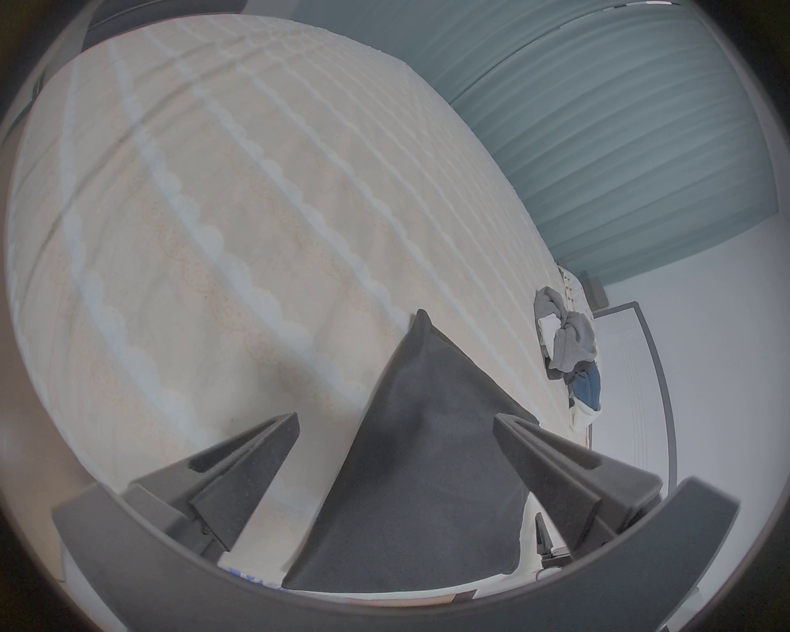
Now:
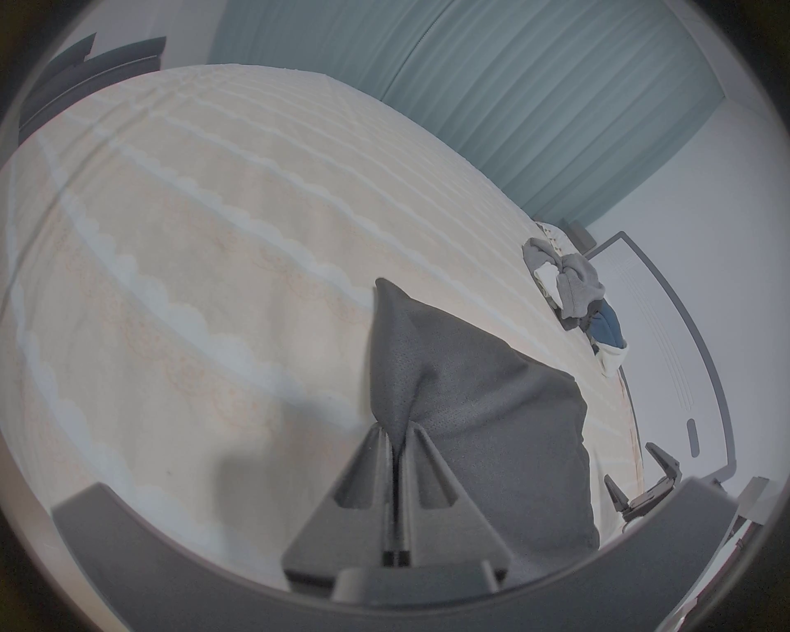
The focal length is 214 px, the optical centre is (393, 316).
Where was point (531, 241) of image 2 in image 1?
[546, 289]
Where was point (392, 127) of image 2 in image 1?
[455, 141]
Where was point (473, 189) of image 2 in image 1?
[511, 224]
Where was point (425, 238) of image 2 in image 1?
[455, 272]
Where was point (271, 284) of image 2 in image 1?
[334, 290]
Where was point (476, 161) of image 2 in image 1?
[523, 191]
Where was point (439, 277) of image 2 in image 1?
[456, 310]
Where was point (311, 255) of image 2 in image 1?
[367, 271]
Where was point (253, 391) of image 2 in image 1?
[309, 371]
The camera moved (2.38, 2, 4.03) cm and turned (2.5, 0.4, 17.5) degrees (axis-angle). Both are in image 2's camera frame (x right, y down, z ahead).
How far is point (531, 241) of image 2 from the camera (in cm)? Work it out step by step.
In image 1: (546, 289)
Lens distortion: too large to triangulate
Estimated depth ≈ 46.3 cm
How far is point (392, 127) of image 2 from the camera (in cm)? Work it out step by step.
In image 1: (455, 141)
Lens distortion: too large to triangulate
Estimated depth ≈ 48.8 cm
